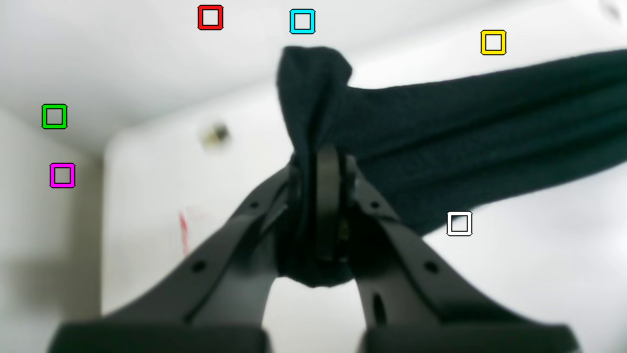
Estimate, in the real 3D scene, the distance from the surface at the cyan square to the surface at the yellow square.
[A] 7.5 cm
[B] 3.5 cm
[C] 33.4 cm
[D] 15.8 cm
C
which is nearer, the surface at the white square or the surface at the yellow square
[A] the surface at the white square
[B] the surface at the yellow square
A
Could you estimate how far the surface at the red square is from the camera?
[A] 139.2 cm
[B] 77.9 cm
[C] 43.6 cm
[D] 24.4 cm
C
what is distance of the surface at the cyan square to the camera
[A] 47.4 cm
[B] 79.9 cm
A
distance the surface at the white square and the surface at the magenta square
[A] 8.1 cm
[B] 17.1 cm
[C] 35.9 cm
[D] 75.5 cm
D
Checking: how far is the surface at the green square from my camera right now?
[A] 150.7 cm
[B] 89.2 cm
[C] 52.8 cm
C
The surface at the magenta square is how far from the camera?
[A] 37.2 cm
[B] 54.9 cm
B
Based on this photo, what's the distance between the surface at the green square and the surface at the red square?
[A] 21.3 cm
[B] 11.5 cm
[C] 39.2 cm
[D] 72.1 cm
C
